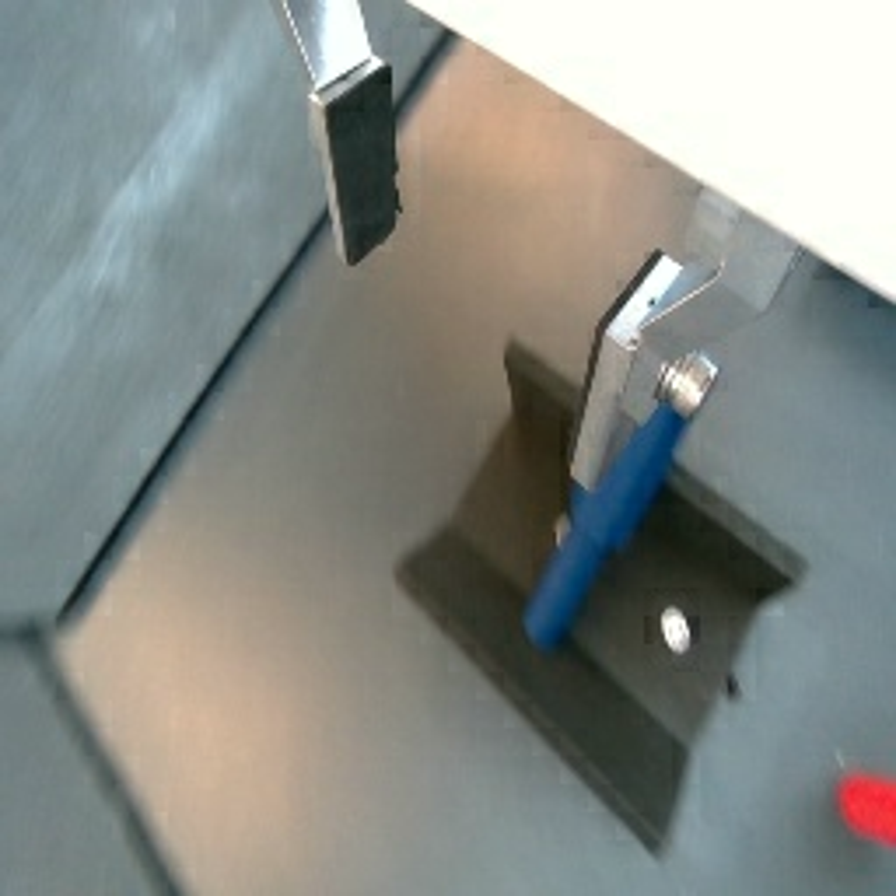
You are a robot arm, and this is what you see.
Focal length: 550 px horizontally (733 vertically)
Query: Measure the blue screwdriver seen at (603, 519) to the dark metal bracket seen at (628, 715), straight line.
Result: Roughly 64 millimeters
